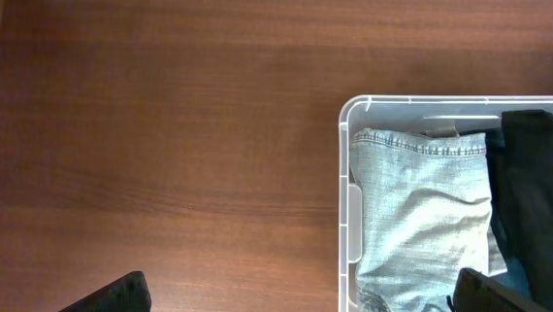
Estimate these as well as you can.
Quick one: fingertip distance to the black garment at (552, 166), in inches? 12.9in
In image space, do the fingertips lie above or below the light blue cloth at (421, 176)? Below
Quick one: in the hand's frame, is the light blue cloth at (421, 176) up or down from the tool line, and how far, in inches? Down 3.6in
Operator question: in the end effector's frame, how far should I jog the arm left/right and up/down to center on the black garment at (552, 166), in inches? Right 9.6in, down 2.2in
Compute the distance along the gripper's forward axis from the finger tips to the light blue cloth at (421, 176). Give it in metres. 0.265m
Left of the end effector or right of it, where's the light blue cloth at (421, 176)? Right
